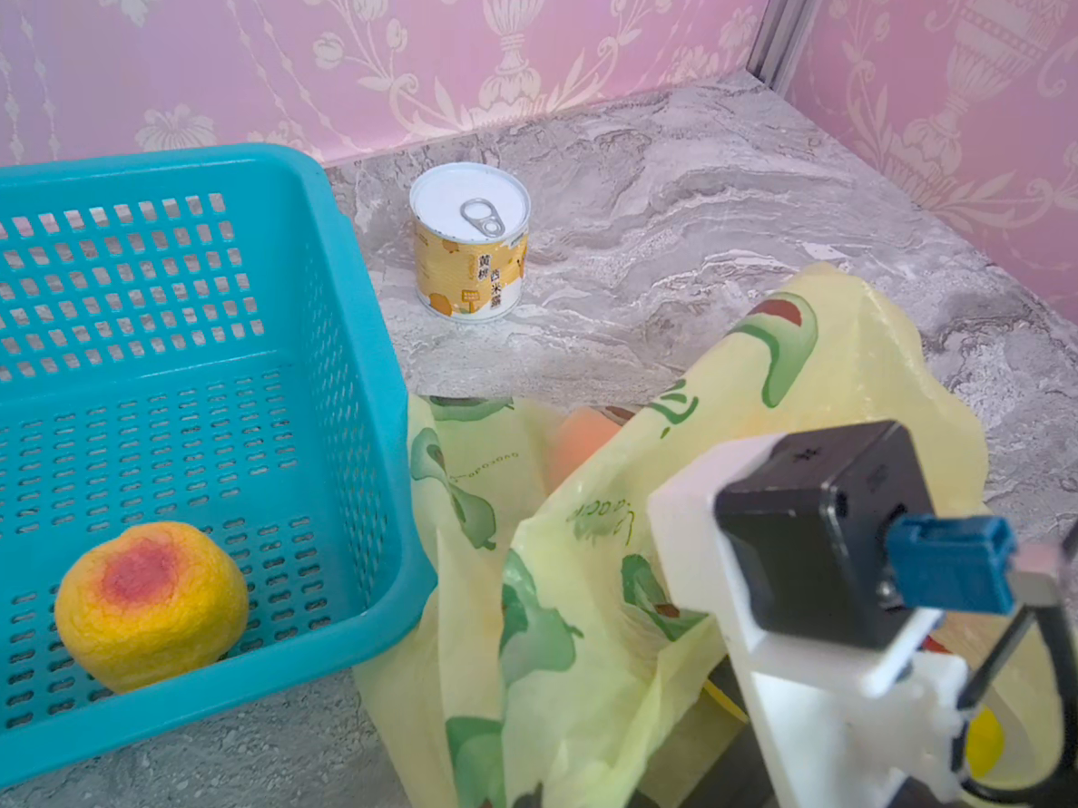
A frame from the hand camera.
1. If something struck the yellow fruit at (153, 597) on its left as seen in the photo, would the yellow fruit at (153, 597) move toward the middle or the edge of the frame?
the middle
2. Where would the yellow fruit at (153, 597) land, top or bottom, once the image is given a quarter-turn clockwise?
top
